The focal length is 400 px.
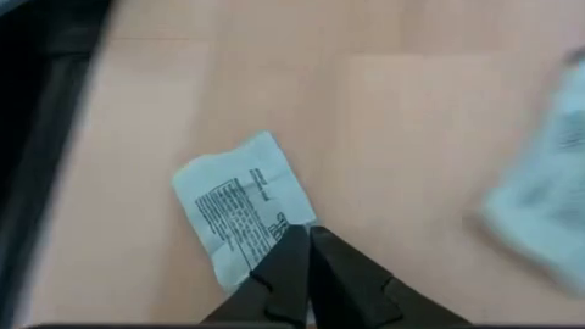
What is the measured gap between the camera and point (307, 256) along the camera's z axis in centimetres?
8.4

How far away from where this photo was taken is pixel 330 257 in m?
0.082

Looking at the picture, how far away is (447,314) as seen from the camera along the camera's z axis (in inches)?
2.33

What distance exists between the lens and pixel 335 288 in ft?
0.242

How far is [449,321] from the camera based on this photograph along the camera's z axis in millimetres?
57

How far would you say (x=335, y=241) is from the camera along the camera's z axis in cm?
9.1

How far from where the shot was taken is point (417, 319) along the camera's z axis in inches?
2.27
